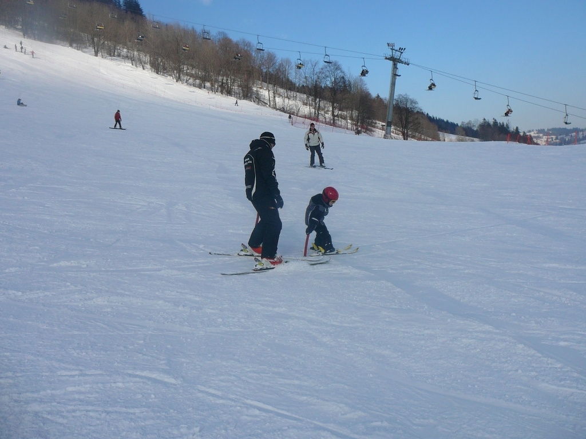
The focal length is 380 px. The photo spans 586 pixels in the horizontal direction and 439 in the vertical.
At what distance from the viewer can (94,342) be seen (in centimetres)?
295

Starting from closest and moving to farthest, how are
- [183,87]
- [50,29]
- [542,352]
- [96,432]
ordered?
[96,432], [542,352], [183,87], [50,29]

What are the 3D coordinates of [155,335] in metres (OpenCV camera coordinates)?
(-1.13, 0.96, 3.17)

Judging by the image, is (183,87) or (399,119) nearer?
(183,87)

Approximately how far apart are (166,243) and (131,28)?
7698 cm

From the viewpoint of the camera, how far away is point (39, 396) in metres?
2.29

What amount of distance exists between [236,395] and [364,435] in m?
0.83

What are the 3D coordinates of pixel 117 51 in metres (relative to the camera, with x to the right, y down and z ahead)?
(-33.17, -31.77, 72.44)

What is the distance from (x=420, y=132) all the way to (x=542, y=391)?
79346 mm

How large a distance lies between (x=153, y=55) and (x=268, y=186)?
75018mm

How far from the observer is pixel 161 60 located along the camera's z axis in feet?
227

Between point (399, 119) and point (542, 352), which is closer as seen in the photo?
point (542, 352)

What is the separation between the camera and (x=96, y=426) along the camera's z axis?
2115 mm

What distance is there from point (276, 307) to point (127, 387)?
5.59 ft

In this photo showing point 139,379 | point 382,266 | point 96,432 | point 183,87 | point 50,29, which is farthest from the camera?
point 50,29

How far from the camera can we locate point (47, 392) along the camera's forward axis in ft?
7.63

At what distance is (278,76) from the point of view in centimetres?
7950

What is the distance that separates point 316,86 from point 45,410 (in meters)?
73.3

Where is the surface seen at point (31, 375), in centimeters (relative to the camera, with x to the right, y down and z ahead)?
(-168, 100, 247)

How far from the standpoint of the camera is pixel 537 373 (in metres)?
2.90

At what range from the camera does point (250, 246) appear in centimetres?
544

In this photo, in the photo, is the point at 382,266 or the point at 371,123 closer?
the point at 382,266

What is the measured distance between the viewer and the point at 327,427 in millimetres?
2252
